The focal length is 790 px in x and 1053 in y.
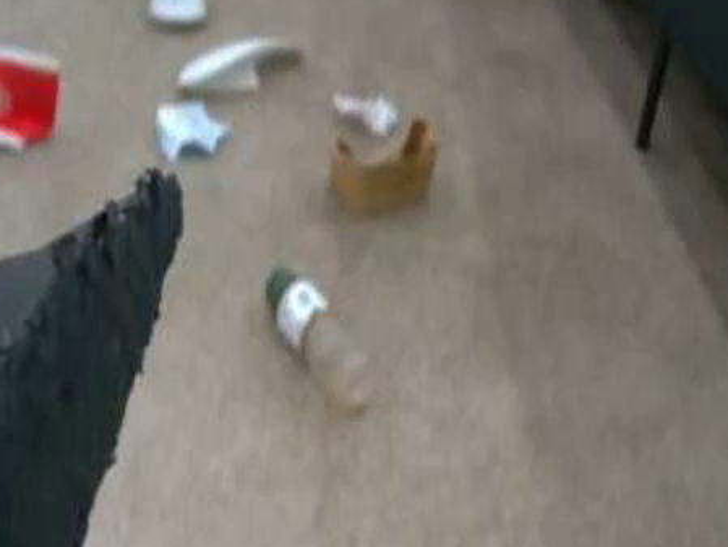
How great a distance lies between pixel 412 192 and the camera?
3.876 feet

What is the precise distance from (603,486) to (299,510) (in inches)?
12.73

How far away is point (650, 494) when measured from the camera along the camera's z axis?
83.8 centimetres

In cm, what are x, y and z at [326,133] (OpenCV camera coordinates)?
(-5.8, -17.6, 132.3)

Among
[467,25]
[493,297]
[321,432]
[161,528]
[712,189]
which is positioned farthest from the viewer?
[467,25]

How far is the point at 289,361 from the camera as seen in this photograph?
0.928m

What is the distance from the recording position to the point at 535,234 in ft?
3.872

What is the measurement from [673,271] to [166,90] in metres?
0.856

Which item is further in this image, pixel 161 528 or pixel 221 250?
pixel 221 250

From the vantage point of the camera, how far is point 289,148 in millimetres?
1272

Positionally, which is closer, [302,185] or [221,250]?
[221,250]

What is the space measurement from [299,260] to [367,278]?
92mm

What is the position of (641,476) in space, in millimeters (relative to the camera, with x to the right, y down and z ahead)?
(306, 167, 856)

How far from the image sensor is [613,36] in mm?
1831

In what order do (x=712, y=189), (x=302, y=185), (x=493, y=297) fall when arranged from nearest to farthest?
(x=493, y=297) → (x=302, y=185) → (x=712, y=189)

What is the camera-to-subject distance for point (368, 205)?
3.769 ft

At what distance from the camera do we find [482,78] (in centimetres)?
157.0

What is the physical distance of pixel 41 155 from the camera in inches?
46.05

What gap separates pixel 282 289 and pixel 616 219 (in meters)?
0.589

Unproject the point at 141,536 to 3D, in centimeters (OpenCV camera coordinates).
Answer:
(-19.6, 17.5, 74.5)

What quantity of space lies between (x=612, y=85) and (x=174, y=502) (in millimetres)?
1196

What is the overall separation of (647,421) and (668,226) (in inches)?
15.93

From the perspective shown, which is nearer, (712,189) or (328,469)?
(328,469)
